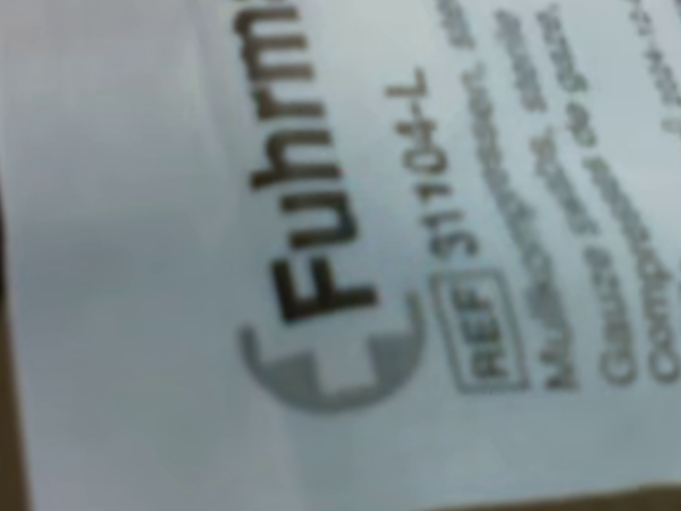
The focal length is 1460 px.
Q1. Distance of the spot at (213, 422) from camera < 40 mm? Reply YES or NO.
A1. NO

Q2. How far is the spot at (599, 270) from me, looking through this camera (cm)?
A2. I'd say 8.9 cm.

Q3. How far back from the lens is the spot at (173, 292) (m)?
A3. I'd estimate 0.085 m.

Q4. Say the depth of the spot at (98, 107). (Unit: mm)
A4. It's 91 mm away.

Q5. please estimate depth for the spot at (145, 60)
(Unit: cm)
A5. The camera is 9.2 cm from the spot at (145, 60).

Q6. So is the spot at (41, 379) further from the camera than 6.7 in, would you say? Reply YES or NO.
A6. NO

